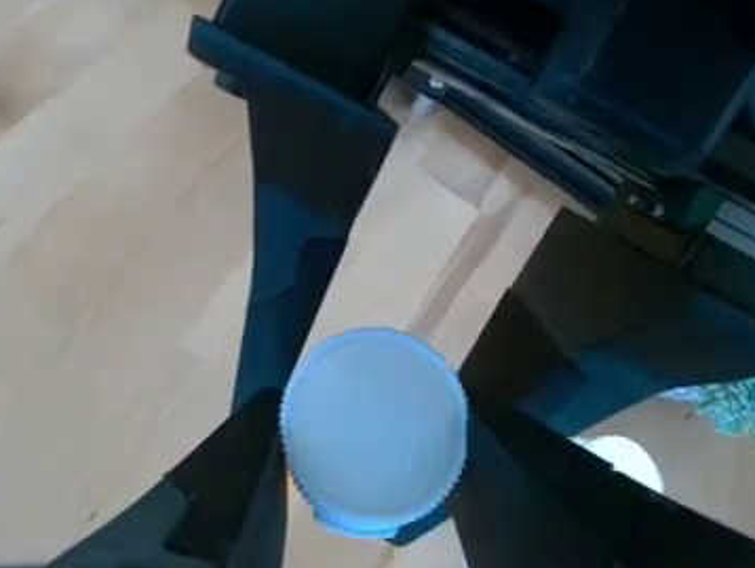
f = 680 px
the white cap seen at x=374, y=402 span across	2.5 centimeters.
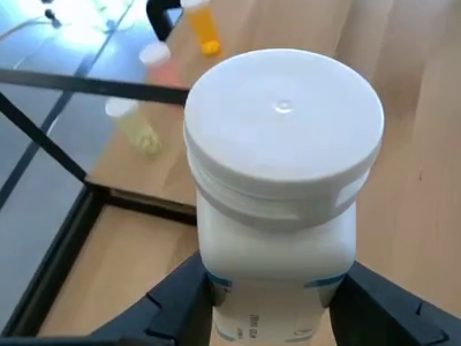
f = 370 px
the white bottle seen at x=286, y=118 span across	3.3 centimeters.
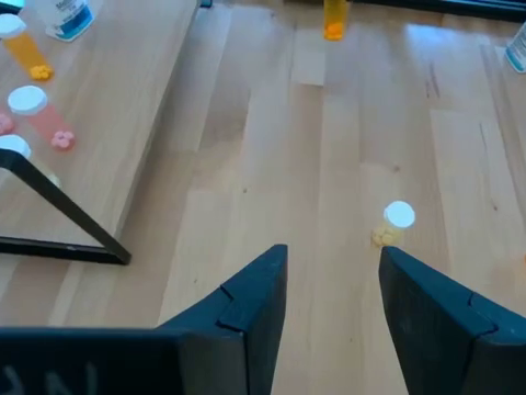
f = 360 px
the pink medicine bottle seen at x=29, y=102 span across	2.5 centimeters.
